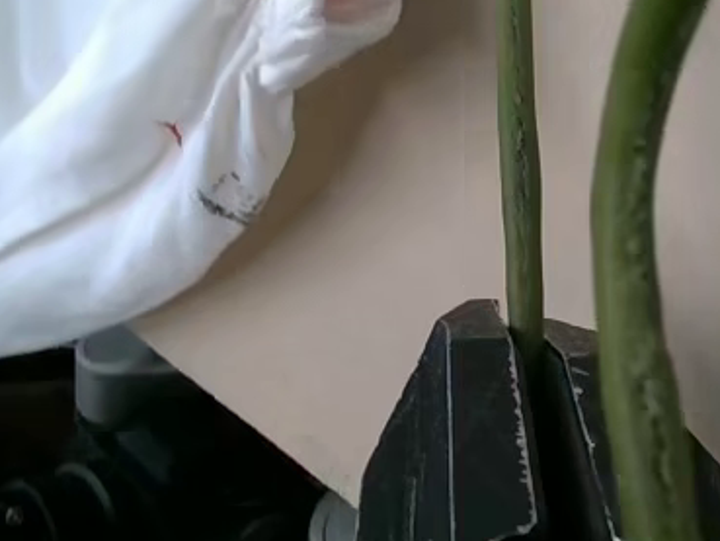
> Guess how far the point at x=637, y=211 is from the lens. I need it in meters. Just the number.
0.059
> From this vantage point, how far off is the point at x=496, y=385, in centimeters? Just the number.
6.8
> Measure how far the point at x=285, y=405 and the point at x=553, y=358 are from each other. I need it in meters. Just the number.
0.136
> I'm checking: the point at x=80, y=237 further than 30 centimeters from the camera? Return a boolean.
False
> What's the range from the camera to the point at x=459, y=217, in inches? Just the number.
6.2
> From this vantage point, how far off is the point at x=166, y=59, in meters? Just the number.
0.175
